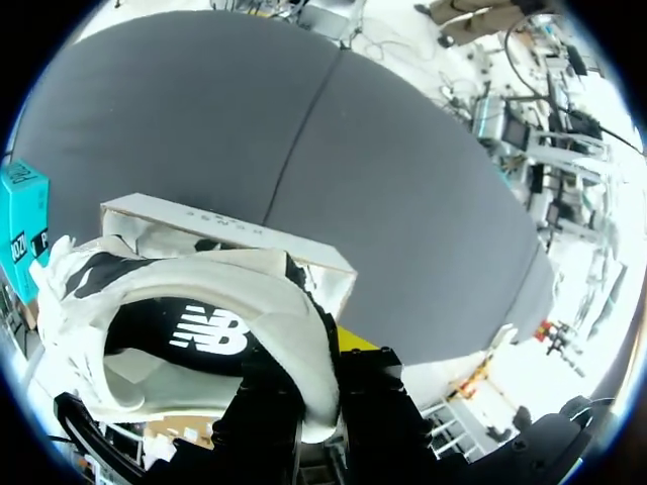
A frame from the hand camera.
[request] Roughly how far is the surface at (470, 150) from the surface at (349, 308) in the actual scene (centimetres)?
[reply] 47.4cm
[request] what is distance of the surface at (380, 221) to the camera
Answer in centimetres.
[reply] 38.6cm
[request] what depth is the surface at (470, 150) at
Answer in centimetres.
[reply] 38.6cm
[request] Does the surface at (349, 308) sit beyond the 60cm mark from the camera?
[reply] no
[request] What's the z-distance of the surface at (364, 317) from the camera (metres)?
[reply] 0.460m
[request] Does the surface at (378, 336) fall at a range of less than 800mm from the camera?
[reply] yes
